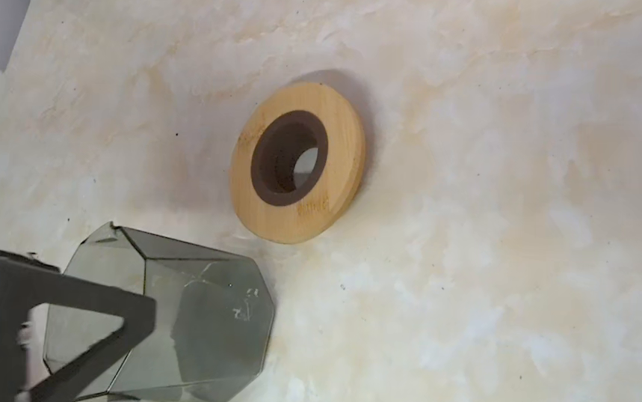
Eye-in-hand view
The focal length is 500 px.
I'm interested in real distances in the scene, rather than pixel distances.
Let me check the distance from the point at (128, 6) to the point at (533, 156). about 0.46 m
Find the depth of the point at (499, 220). about 0.26 m
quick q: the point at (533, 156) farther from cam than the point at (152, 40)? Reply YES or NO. NO
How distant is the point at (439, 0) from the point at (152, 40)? about 0.30 m
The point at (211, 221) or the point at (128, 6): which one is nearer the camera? the point at (211, 221)
